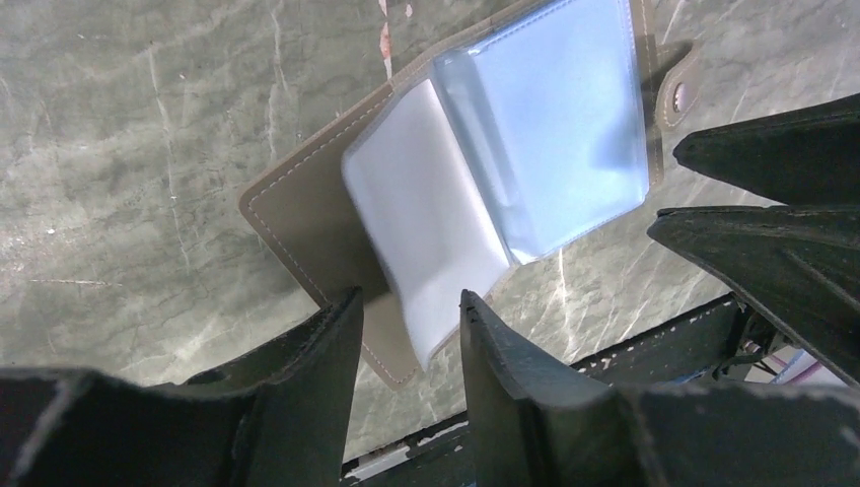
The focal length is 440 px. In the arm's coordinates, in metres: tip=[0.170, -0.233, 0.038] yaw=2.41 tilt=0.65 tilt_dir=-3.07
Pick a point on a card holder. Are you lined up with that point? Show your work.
Card holder: pixel (296, 207)
Going straight down, the gripper lands at: (393, 278)
Gap right in the image ≈ -0.030 m
Gap up in the image ≈ 0.030 m
Image right, in the arm's axes = (cos(yaw), sin(yaw)) = (cos(2.41), sin(2.41)) = (-0.744, 0.668)
Image up, in the arm's axes = (-sin(yaw), cos(yaw)) = (-0.668, -0.744)
Move = gap right × image right + gap up × image up = -0.030 × (-0.744, 0.668) + 0.030 × (-0.668, -0.744) = (0.002, -0.042) m
Target = tip + move = (0.170, -0.233) + (0.002, -0.042) = (0.172, -0.275) m
Distance to move = √(0.002² + (-0.042)²) = 0.042 m
Lined up (within 0.02 m)? 0.042 ≥ 0.02, so no
